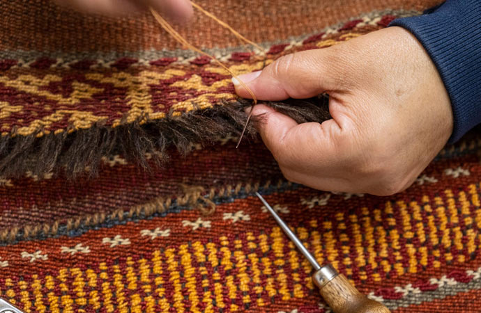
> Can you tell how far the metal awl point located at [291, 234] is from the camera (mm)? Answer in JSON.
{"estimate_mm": 408}
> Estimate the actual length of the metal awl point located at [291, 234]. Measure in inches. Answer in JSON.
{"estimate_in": 2.5}
